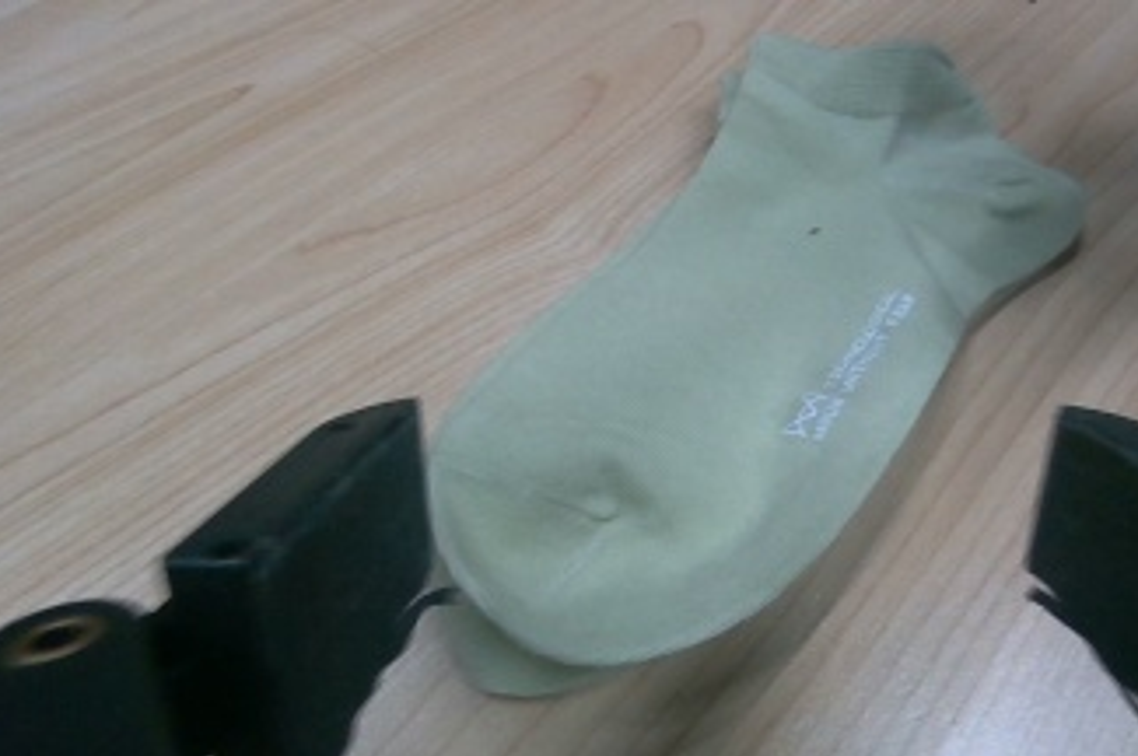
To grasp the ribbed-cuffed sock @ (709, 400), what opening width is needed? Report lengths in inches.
That'd be about 3.1 in.
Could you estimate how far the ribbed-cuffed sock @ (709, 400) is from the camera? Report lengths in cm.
The depth is 16.0 cm.
